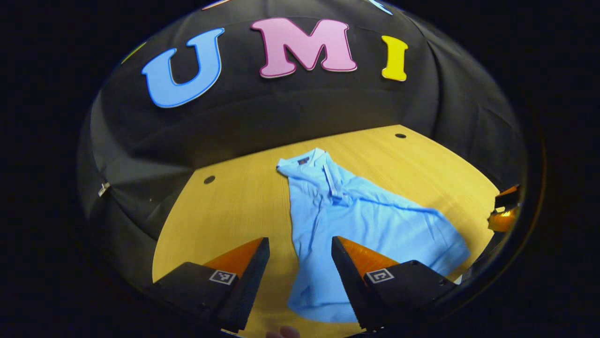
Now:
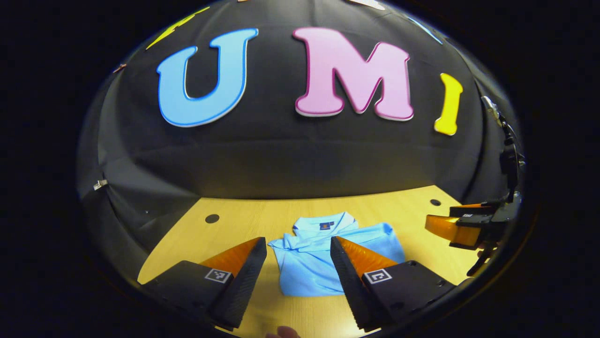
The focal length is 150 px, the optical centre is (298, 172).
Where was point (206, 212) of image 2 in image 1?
[203, 177]
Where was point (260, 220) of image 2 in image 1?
[249, 171]
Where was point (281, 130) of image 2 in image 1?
[252, 92]
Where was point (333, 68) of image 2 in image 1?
[284, 44]
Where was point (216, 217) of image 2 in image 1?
[213, 177]
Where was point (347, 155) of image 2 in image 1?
[308, 102]
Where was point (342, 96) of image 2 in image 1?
[294, 61]
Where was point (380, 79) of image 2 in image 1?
[323, 45]
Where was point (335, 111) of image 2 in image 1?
[290, 71]
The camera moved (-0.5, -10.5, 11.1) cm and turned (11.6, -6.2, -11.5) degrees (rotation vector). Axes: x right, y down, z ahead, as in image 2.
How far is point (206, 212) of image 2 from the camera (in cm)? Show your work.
In image 1: (203, 177)
Lens distortion: too large to triangulate
Depth ≈ 45.1 cm
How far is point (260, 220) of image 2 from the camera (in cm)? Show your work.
In image 1: (249, 171)
Lens distortion: too large to triangulate
Depth ≈ 43.1 cm
